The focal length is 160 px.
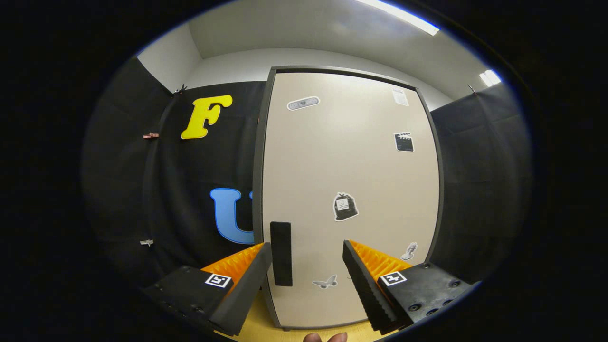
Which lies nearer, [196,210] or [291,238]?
[291,238]

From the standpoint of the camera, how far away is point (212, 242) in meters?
0.660

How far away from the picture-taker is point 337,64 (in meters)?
0.927

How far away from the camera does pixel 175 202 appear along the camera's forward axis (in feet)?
2.107

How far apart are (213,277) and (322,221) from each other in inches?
8.23

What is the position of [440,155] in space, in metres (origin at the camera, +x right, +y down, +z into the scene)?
(0.313, -0.060, 0.265)

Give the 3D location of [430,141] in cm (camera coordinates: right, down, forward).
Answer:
(28.3, -9.6, 27.0)

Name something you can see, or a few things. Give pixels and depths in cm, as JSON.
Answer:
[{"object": "door", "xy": [361, 180], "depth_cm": 26.2}, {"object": "handle", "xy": [280, 254], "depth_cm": 24.4}, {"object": "cabinet", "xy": [351, 199], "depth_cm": 25.8}]

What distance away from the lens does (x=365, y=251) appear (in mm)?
117

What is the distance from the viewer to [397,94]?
0.281m

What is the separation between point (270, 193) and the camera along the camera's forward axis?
0.257 m

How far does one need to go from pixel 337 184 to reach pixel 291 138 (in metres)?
0.121

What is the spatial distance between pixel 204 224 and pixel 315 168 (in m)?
0.763

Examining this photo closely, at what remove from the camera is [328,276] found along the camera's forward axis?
0.243 meters

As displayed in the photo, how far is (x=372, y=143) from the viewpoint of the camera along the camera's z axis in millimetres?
268

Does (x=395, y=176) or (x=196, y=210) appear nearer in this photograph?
(x=395, y=176)

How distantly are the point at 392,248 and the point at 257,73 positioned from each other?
1298 mm
